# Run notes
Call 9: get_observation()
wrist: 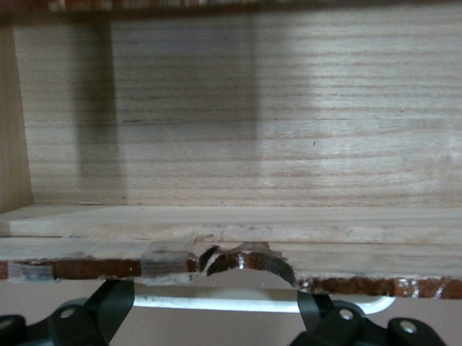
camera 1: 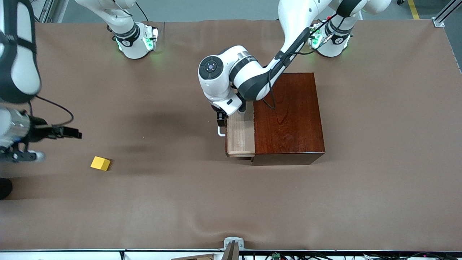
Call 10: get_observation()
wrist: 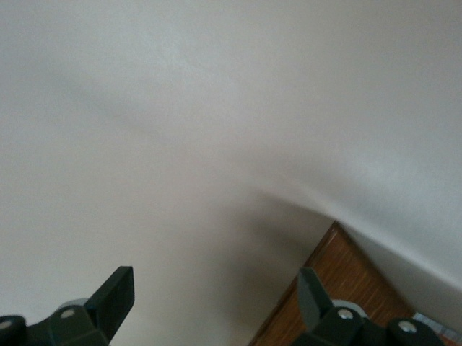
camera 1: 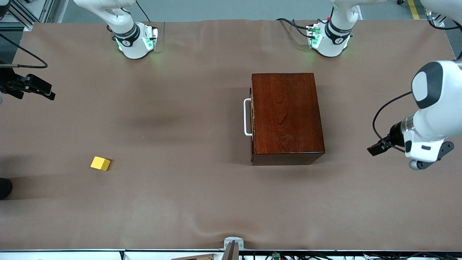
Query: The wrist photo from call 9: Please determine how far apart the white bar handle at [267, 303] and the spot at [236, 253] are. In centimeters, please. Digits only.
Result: 6.8
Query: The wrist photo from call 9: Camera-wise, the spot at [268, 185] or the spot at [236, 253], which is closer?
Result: spot at [236, 253]
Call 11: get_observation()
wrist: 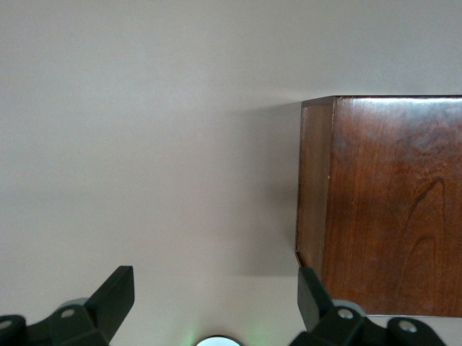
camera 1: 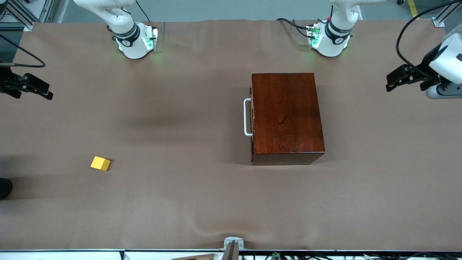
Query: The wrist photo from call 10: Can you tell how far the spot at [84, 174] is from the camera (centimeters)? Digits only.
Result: 43.6
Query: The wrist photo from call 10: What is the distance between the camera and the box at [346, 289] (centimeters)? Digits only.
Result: 31.8
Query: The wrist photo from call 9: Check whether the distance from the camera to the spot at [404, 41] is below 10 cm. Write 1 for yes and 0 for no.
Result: 0
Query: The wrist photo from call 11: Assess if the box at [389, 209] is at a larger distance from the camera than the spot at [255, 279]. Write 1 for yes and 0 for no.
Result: 0
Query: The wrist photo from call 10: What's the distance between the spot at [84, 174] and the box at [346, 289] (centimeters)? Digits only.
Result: 40.4
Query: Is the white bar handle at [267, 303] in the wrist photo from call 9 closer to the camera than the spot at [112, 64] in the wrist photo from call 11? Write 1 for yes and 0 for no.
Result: 1
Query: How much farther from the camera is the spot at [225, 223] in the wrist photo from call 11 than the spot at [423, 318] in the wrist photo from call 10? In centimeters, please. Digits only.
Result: 42.2
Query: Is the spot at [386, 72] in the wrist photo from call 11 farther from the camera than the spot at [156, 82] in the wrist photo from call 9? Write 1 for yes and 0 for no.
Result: 1
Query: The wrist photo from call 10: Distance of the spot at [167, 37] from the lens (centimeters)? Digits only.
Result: 39.0
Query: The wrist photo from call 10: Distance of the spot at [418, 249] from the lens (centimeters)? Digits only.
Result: 42.9
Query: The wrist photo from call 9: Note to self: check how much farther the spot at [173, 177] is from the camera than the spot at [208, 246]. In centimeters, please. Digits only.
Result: 6.8
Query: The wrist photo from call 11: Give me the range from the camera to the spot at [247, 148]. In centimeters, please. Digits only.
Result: 60.9
